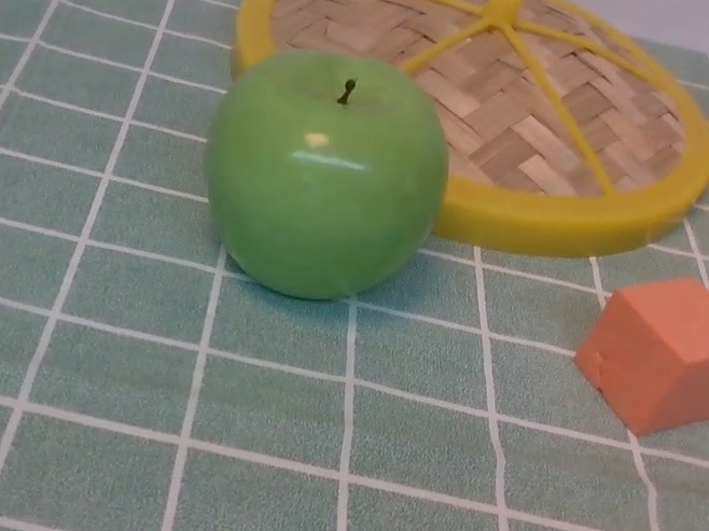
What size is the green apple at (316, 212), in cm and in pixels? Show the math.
Actual span ≈ 7.6 cm
Edge pixels: (301, 298), (345, 55)
Span in the image = sqrt((345 - 301)^2 + (298 - 55)^2) = 247 px
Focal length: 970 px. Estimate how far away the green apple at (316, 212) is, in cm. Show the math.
Depth = focal length * actual span / span in the image = 970 * 7.6 / 247 = 29.8 cm
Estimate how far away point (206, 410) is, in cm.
28.4
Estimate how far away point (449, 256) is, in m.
0.362
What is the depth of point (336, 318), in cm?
32.4
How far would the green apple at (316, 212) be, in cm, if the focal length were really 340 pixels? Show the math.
Depth = focal length * actual span / span in the image = 340 * 7.6 / 247 = 10.5 cm
